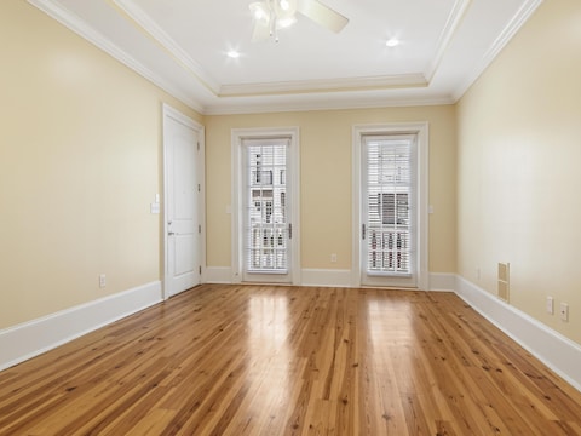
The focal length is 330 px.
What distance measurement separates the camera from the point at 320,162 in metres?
4.98

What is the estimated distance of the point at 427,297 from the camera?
426 centimetres

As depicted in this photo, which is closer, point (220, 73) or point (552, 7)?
point (552, 7)

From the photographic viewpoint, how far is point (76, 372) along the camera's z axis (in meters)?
2.34

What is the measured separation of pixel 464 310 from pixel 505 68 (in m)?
2.57

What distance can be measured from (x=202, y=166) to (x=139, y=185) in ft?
5.05

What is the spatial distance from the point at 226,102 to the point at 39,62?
8.42 feet

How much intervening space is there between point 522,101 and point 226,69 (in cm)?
331

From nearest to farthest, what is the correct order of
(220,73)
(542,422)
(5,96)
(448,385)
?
(542,422)
(448,385)
(5,96)
(220,73)

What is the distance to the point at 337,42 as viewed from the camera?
11.4 feet

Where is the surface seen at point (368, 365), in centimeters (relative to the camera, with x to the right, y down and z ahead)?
(57, 106, 230)

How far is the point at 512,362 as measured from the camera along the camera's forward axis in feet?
7.53

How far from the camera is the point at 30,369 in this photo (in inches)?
93.9

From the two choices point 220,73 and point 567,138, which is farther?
point 220,73

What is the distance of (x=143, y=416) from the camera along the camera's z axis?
1787mm

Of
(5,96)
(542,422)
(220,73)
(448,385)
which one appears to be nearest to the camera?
(542,422)

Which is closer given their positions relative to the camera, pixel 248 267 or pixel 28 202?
pixel 28 202

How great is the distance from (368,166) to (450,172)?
1.18m

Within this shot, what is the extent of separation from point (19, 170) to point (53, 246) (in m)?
0.65

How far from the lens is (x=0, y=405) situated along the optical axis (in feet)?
6.37

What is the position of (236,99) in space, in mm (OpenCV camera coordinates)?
(-781, -1740, 4847)

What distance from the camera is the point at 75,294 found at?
9.87ft

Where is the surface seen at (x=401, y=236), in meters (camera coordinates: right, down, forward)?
(1.69, 0.29, 4.85)
